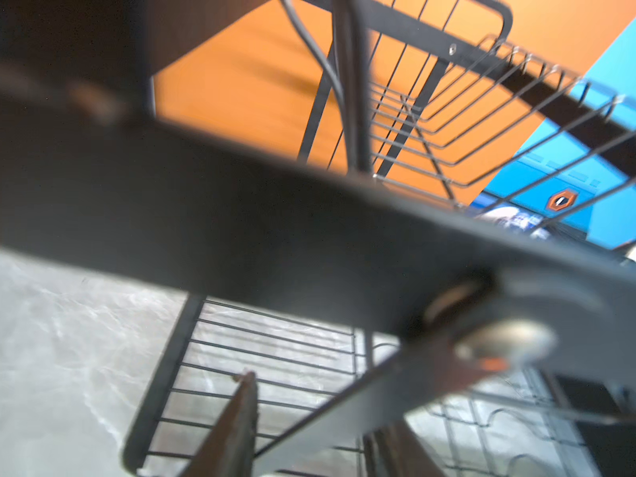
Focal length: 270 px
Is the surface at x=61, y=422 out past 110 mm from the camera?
yes

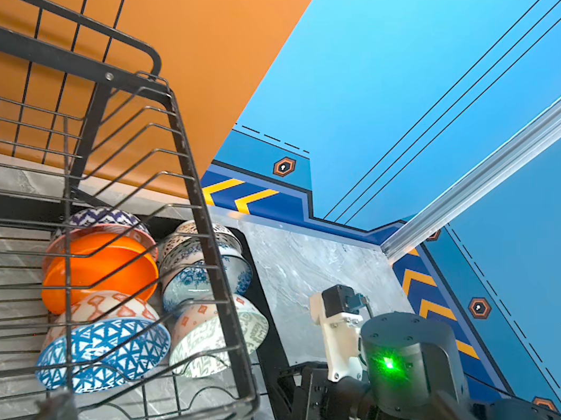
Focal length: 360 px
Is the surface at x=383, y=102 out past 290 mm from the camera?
yes

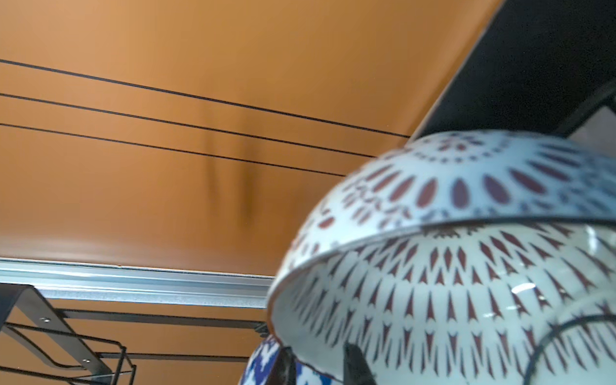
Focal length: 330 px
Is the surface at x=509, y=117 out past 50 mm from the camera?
yes

